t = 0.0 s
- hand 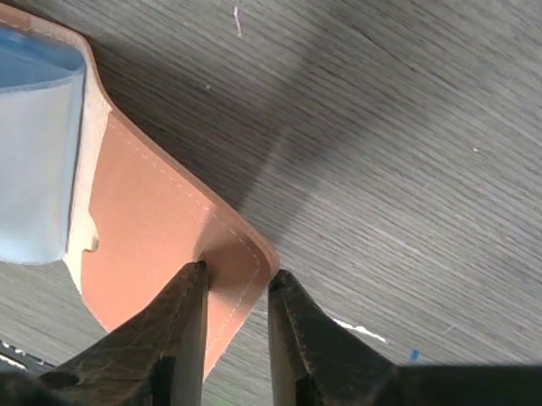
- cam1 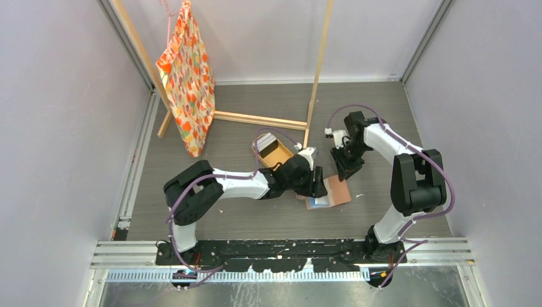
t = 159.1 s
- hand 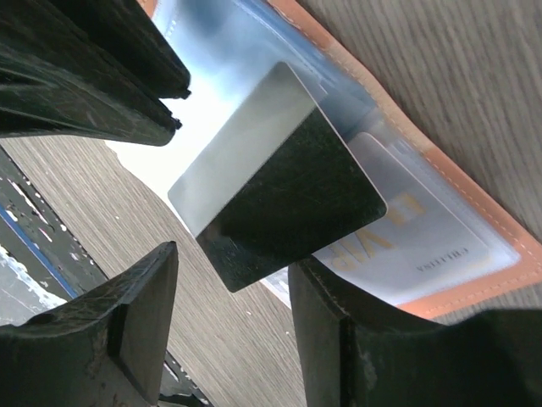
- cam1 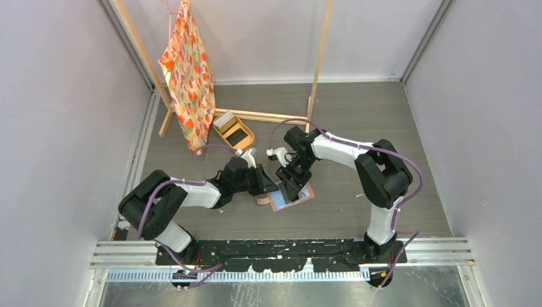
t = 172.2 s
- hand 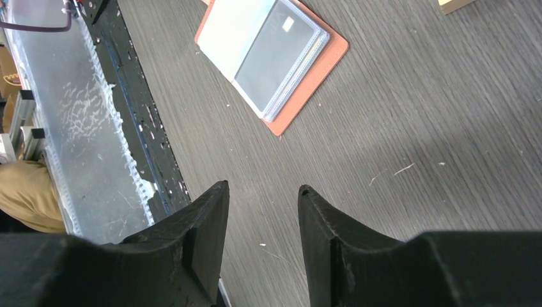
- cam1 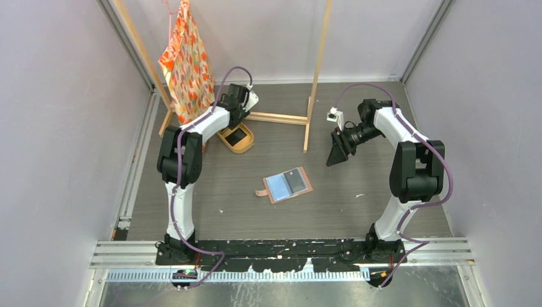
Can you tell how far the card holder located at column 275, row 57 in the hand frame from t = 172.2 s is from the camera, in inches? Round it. About 10 in
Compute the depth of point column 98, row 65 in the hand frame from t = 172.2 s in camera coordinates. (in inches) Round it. About 19 in
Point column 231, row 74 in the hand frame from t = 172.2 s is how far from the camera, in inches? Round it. About 11 in
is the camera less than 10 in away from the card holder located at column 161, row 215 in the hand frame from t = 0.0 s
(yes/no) Yes
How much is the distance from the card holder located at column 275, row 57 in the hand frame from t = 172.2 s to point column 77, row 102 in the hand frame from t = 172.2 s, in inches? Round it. About 20 in
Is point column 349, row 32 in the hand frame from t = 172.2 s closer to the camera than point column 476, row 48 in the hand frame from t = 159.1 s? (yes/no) No
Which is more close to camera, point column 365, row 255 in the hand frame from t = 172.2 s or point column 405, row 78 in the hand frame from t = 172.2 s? Point column 365, row 255 in the hand frame from t = 172.2 s
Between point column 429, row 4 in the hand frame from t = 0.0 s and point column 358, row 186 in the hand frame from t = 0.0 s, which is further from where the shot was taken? Point column 358, row 186 in the hand frame from t = 0.0 s
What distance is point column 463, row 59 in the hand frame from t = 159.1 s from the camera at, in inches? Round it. About 4 in
